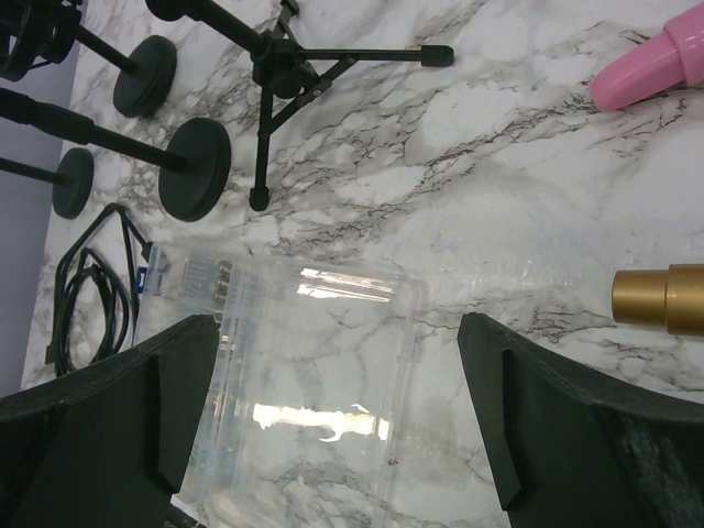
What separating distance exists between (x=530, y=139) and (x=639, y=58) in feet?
0.205

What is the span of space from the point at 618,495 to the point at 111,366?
0.099 metres

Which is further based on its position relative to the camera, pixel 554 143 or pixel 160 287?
pixel 160 287

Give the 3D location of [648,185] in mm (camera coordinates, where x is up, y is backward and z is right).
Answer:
(40, -211, 145)

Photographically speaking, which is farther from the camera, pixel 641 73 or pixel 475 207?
pixel 475 207

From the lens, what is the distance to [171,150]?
0.462m

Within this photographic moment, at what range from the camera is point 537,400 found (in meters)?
0.088

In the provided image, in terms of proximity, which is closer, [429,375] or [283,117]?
[429,375]

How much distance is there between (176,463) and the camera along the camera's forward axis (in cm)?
11.4

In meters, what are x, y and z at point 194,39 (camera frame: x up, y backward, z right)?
(0.267, -0.502, -0.189)

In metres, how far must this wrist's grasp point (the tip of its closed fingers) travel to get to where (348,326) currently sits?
0.162

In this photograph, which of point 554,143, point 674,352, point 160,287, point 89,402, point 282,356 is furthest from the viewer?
point 160,287

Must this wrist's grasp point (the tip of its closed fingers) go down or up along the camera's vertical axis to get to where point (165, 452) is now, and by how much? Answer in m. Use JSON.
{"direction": "down", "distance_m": 0.027}

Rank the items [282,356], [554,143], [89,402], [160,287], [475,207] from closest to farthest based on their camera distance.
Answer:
[89,402]
[554,143]
[475,207]
[282,356]
[160,287]

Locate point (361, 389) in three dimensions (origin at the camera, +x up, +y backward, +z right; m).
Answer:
(-0.084, -0.296, 0.004)

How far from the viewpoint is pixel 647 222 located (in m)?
0.209

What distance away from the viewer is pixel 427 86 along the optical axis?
29.8 centimetres

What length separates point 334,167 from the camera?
339 mm

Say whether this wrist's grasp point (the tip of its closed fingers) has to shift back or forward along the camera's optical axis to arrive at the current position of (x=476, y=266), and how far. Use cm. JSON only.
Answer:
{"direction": "forward", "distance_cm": 10.9}

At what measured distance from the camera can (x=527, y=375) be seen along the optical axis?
0.092 meters

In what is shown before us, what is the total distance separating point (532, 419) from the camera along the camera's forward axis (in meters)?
0.090

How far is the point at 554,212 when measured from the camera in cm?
23.6

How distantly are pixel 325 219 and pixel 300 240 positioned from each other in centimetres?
2.9

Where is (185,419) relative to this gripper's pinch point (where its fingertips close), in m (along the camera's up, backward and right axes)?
(-0.023, 0.029, -0.041)

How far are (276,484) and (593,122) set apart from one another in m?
0.324

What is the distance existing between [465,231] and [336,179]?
11.8 cm

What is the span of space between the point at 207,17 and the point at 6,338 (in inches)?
27.47
